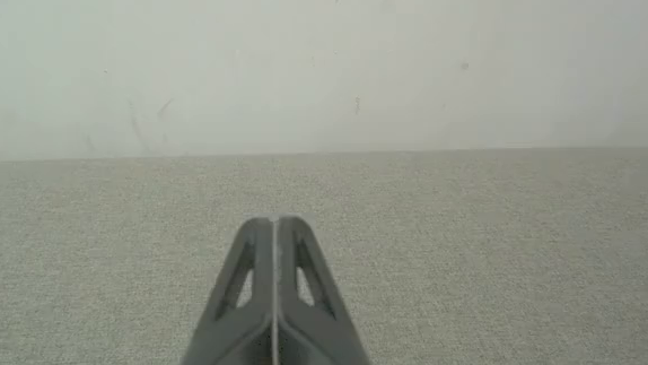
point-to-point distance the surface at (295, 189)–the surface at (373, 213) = 2.6 inches
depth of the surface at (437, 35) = 25.4 inches
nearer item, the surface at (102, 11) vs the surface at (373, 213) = The surface at (373, 213)
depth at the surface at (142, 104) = 25.1 inches
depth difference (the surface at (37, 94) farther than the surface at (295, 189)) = 7.3 inches
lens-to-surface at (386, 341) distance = 11.5 inches
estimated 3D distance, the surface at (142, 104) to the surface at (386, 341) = 18.0 inches
